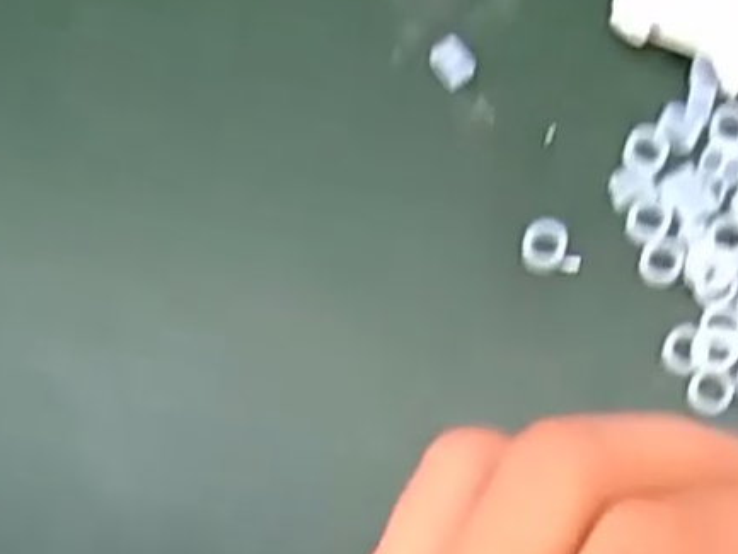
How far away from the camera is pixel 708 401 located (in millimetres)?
225

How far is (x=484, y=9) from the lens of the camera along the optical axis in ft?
0.834

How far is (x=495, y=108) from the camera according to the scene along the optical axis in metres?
0.250

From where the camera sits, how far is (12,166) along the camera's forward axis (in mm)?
266
